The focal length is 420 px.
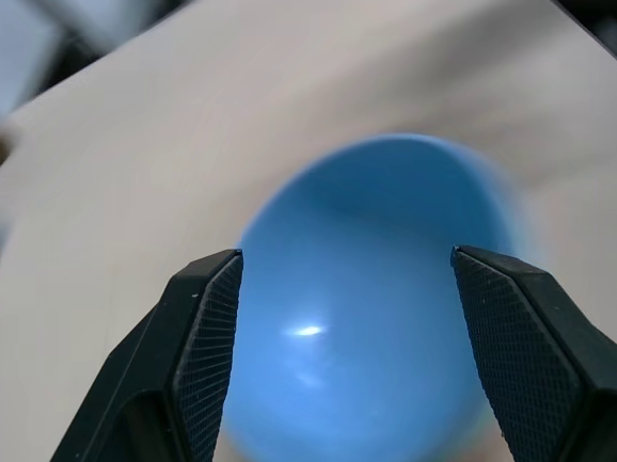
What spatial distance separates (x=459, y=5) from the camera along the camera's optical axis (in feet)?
1.057

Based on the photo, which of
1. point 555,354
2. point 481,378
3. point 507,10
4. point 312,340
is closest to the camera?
point 555,354

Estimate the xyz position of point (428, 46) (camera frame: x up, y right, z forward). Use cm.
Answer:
(14.1, 9.1, 31.7)

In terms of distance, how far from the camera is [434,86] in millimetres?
295

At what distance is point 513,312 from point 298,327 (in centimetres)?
15.5

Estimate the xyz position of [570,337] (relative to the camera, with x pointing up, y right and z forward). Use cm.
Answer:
(-1.6, 3.9, 6.3)

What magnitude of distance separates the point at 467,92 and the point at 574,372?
0.843ft

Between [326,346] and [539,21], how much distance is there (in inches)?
10.15

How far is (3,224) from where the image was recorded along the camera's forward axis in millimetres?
500

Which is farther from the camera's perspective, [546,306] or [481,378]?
[481,378]

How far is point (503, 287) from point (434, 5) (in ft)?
1.076

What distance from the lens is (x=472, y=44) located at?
11.74 inches

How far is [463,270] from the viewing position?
0.098 metres

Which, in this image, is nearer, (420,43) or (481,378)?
(481,378)

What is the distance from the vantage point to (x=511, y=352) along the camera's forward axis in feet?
0.245

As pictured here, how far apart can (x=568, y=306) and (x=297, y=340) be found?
0.529ft

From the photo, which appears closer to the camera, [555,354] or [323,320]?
[555,354]

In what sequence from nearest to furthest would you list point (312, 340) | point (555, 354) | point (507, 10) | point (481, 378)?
point (555, 354), point (481, 378), point (312, 340), point (507, 10)

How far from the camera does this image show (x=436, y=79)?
0.298 meters

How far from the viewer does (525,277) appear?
0.075m

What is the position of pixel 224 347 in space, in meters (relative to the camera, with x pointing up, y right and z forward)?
(-0.023, -0.017, 0.084)

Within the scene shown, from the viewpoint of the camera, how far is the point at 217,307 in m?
0.079

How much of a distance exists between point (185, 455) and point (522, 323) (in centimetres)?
5.8
